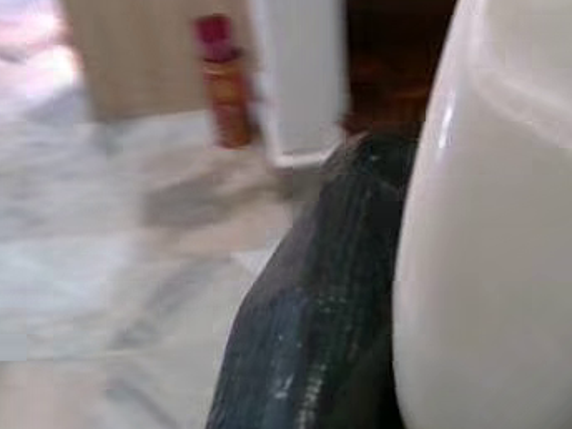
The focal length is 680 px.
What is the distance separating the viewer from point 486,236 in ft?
0.18

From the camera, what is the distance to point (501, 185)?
55mm

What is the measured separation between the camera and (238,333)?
6.3cm

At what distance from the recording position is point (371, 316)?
0.06 m

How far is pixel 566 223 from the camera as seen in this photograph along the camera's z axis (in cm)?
5.3

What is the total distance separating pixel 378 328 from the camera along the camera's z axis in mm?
57

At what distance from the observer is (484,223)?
5.5 centimetres

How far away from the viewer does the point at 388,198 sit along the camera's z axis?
0.06 meters
